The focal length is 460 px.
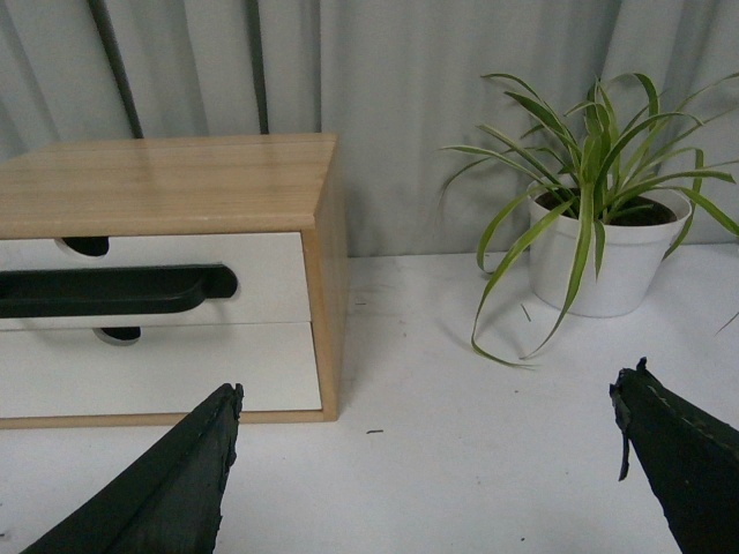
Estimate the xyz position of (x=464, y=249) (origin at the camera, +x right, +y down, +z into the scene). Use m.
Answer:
(0.148, -0.051, 0.719)

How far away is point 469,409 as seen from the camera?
17.61 inches

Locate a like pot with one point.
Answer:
[604,274]

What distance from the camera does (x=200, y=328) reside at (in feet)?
1.236

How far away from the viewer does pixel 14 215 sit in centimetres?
34.4

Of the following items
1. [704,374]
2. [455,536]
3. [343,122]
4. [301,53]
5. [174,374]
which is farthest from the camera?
[343,122]

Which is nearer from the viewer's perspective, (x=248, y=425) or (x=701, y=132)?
(x=248, y=425)

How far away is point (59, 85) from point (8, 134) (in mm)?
115

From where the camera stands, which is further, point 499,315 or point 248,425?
point 499,315

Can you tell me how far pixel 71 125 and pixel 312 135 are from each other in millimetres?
327

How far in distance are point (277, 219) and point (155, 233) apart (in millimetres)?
91

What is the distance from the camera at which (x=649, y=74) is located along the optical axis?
1.819 ft

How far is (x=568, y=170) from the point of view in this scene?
59.7cm

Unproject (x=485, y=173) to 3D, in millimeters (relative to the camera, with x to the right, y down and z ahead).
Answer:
(161, -152, 641)

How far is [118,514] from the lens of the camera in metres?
0.064

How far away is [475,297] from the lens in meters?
0.618

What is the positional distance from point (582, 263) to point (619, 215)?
0.478 feet

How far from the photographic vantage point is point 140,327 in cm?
37.6
